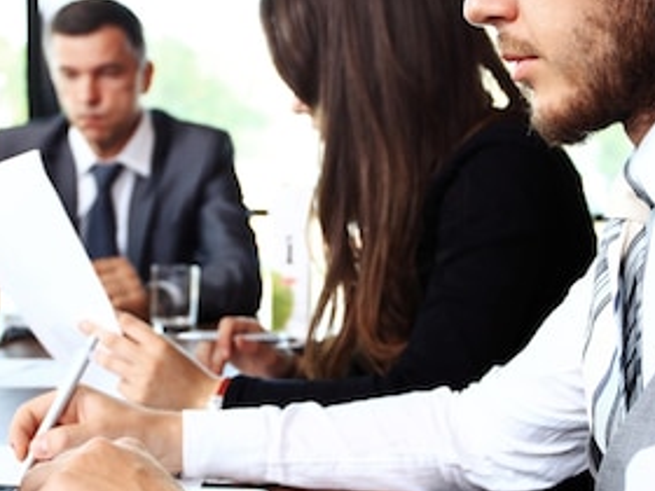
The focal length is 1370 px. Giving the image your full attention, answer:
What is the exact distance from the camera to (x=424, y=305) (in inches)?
69.7

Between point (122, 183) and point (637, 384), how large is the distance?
2856mm

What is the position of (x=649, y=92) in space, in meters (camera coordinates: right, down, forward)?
(0.26, -0.12, 1.09)

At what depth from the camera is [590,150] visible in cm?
464

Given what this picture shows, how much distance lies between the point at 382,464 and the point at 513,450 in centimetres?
14

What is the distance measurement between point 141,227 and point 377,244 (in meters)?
1.79

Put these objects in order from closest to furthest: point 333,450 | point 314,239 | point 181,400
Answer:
point 333,450 → point 181,400 → point 314,239

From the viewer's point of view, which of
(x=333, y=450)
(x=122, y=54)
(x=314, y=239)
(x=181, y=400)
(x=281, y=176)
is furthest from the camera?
(x=281, y=176)

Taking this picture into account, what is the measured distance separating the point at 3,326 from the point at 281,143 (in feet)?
7.08

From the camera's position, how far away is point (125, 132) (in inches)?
149

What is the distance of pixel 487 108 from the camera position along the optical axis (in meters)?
1.99

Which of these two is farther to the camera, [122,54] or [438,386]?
[122,54]

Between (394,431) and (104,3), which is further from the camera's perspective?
(104,3)

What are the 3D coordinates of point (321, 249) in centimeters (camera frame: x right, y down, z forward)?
(-1, 1, 221)

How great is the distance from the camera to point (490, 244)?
174 centimetres

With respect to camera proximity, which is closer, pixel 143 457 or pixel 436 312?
pixel 143 457

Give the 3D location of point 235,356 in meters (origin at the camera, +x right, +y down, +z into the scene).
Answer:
(-0.15, 0.18, 2.21)

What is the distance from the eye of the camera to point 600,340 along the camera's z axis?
1.23m

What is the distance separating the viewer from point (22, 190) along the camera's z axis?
175 centimetres

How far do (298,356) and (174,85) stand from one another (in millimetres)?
2485

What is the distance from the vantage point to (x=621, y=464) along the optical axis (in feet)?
3.35

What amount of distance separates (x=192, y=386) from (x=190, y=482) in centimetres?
30

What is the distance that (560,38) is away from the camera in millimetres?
1084
